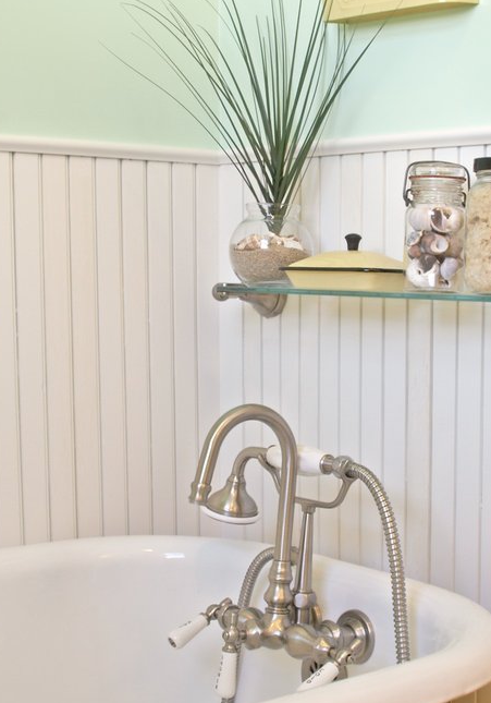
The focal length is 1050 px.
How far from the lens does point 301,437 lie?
1.86 metres

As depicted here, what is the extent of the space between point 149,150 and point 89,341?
358mm

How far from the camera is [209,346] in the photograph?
2014 mm

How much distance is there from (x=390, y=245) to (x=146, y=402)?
0.55 metres

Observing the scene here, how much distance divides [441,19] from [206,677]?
1093mm

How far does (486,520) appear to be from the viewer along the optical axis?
1.56 metres

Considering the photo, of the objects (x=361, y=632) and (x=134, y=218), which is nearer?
(x=361, y=632)

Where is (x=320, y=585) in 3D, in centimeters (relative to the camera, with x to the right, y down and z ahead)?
(12, 36, 163)

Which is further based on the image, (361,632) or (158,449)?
(158,449)

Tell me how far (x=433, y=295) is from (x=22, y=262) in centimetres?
71

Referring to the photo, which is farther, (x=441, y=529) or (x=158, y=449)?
(x=158, y=449)

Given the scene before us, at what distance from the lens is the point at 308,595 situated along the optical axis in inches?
60.3

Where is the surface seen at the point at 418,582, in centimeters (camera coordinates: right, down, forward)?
(25, 34, 154)

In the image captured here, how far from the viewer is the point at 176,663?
1.72m

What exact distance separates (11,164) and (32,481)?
528 mm

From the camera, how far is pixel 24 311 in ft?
5.78

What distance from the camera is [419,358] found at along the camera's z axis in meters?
1.64

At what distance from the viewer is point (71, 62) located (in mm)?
1794

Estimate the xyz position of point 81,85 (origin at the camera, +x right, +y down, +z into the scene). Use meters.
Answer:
(-0.28, -0.46, 1.81)

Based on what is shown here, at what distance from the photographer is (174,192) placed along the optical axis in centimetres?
194

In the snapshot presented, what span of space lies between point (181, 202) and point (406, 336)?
0.54 meters
